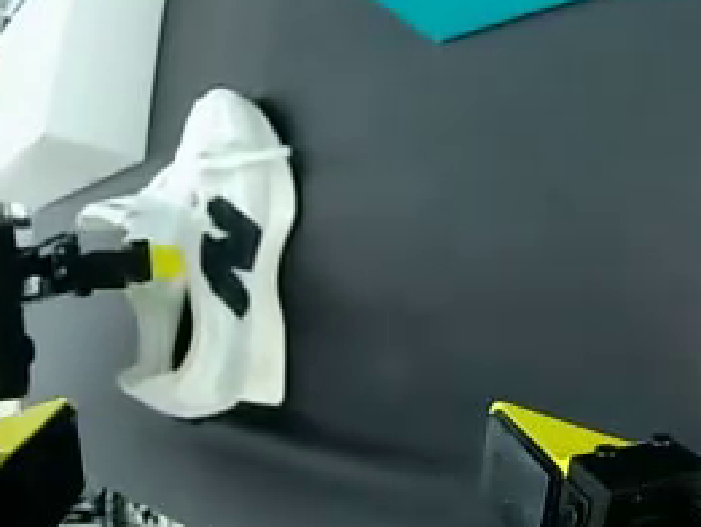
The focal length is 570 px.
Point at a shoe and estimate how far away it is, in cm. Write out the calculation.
Pixel: (218, 203)
Opposite edges: (179, 149), (220, 410)
Size in pixels = sqrt((220 - 179)^2 + (410 - 149)^2) = 264 px
Physical size: about 21.4 cm
Distance = focal length * physical size / size in pixels = 570 * 21.4 / 264 = 46.2 cm
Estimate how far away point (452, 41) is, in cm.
39.4
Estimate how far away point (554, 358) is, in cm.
29.8
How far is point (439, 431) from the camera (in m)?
0.34
